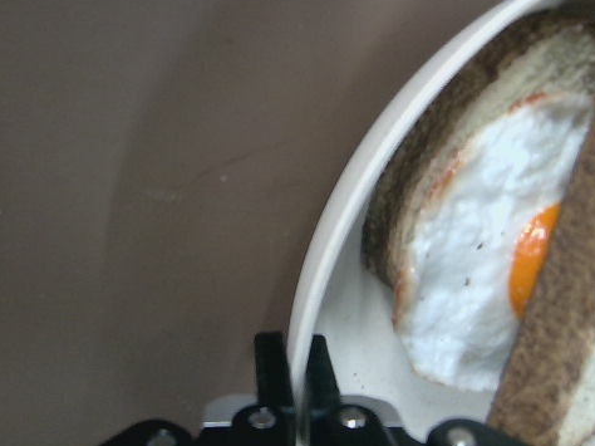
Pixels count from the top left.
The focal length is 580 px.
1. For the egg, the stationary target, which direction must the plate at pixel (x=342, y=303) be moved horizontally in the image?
Right
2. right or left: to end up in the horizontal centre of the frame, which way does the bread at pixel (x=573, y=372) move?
Left
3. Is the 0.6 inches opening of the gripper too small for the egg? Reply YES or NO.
YES
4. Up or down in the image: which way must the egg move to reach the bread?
Down
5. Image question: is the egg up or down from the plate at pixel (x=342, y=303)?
Up
